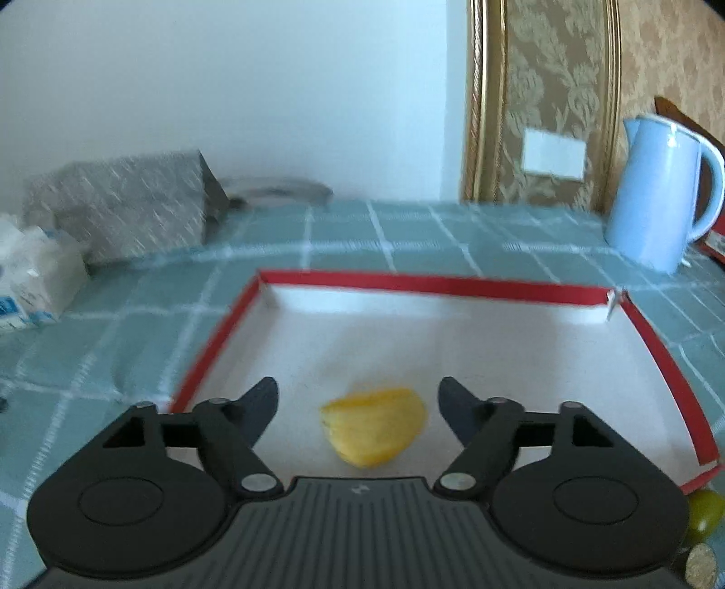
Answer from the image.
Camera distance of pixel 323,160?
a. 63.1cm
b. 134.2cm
a

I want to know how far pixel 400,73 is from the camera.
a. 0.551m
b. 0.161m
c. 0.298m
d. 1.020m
a

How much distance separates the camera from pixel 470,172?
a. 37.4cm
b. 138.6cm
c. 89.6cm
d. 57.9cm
d

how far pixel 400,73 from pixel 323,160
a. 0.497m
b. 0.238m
b

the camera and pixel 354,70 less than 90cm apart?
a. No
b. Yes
b

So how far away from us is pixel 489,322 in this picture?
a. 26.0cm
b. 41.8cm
a

